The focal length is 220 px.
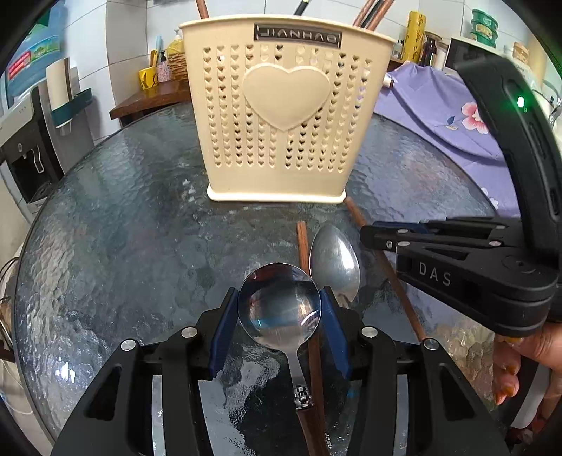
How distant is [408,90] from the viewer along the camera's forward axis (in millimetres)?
595

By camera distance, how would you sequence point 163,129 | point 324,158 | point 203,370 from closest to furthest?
point 203,370 → point 324,158 → point 163,129

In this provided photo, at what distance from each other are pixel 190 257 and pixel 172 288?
2.8 cm

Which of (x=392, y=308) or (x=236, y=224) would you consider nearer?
(x=392, y=308)

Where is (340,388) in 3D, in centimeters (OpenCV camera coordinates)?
(3.5, 9.0, 10.0)

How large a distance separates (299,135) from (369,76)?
0.223ft

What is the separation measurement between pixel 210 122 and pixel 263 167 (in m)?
0.057

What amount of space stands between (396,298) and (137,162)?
338 mm

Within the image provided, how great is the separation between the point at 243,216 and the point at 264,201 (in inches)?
1.03

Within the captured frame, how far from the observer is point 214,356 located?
67 mm

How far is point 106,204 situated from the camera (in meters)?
0.185

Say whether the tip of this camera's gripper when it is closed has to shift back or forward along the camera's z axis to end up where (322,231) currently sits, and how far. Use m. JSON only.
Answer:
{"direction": "forward", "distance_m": 0.022}

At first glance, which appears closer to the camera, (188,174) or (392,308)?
(392,308)

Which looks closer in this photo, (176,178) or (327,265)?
(327,265)

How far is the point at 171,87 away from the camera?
1.933 ft

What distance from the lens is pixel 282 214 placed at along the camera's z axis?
18.8 cm

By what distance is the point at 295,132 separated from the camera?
0.143m

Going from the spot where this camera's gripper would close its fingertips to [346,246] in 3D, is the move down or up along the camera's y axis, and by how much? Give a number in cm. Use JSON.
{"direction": "up", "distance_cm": 2.8}

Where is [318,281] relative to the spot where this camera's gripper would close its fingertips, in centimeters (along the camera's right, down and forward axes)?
(2.5, -0.5, 0.7)

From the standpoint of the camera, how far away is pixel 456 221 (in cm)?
11.8

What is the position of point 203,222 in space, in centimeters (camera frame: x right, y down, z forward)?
(-6.6, -1.2, 17.6)

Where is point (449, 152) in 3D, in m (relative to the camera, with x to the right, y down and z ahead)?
(0.552, -0.275, 0.503)

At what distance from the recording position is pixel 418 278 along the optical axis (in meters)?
0.075

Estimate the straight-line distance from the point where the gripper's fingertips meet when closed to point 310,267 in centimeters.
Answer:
2.8

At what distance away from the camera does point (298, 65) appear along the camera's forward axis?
0.102m

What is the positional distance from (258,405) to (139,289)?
11.4 cm

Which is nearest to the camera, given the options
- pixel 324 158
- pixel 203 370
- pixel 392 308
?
pixel 203 370
